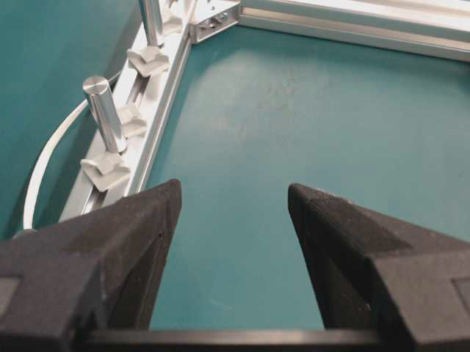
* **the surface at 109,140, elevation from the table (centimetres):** 4.5
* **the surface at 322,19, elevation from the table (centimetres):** 1.5
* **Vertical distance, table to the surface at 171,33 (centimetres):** 3.1
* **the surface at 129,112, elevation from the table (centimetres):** 3.5
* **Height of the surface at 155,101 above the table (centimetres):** 3.1
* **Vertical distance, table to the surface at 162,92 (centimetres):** 3.0
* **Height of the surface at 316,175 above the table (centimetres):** 0.0
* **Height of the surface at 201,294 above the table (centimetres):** 0.0
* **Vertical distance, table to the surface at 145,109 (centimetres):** 3.1
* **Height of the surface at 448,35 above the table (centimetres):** 1.9
